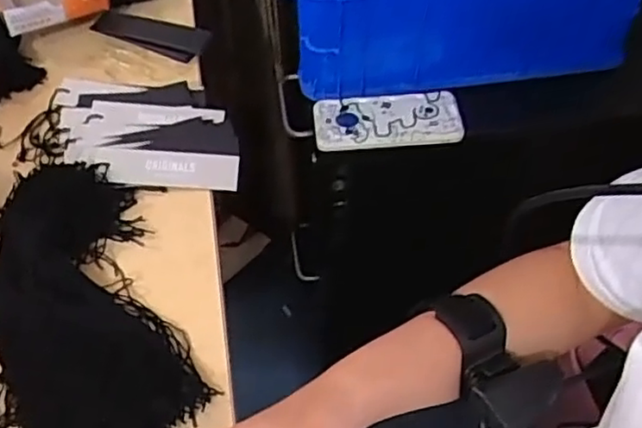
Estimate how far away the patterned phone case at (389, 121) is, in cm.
76.4
